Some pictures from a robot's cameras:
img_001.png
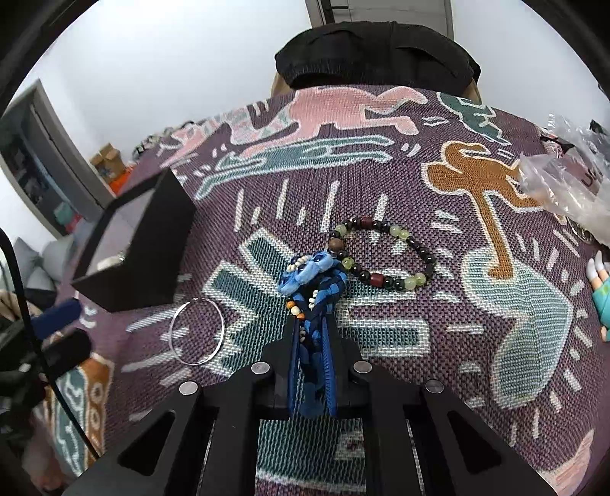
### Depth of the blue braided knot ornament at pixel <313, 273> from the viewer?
13.0 cm

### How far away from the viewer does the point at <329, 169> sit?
21.8 cm

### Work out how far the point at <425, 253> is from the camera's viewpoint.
14.3 cm

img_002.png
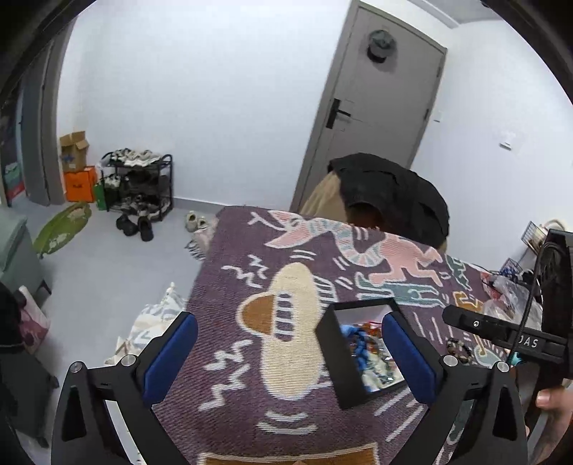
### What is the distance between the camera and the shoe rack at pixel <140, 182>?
136.0 cm

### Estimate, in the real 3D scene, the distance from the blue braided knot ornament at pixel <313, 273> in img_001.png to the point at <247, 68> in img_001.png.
165.8 cm

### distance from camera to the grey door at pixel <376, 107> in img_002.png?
129.8 cm

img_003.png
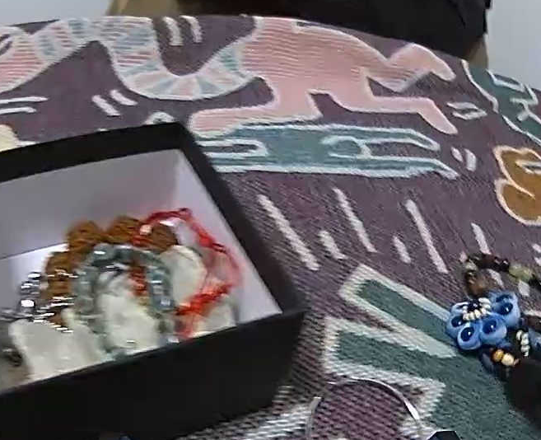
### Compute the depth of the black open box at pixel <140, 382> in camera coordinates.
13.6 cm

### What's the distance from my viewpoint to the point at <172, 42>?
40.2 cm

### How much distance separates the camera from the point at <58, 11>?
145.0 cm

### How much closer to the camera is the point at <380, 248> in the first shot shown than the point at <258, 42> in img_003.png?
25.9 cm

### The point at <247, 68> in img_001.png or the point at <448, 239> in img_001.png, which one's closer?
The point at <448, 239> in img_001.png

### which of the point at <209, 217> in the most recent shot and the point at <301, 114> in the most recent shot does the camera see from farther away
The point at <301, 114> in the most recent shot

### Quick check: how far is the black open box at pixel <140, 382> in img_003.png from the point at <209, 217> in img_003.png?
8.6 cm

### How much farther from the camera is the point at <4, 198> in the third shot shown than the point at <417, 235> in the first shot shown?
4.0 cm

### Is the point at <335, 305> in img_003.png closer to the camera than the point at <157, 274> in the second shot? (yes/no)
Yes

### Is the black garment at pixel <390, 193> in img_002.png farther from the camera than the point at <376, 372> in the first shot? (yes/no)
Yes

